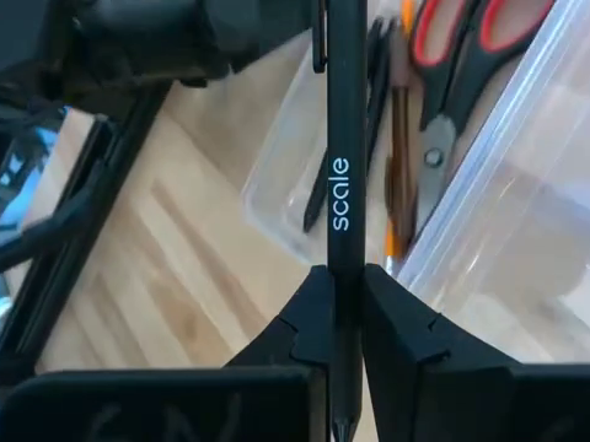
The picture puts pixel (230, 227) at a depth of 0.328 meters.
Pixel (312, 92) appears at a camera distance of 0.291 meters.
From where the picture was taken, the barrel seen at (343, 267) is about 0.099 meters away.
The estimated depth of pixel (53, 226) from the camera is 0.421 meters.
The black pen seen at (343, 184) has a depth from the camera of 0.099 meters.
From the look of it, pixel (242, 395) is 0.034 meters from the camera.
